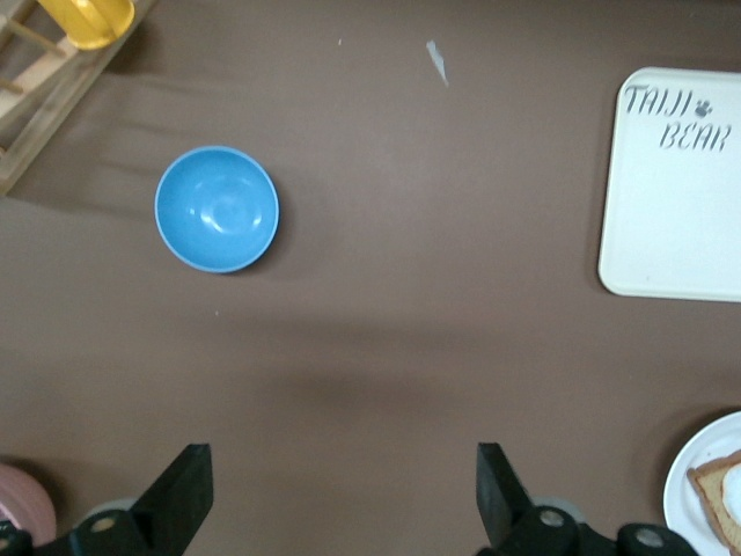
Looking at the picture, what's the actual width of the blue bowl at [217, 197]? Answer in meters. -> 0.132 m
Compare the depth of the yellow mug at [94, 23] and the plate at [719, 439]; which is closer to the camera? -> the yellow mug
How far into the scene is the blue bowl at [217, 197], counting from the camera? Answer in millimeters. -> 516 mm
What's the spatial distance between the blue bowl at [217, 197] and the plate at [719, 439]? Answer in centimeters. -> 67.8 cm
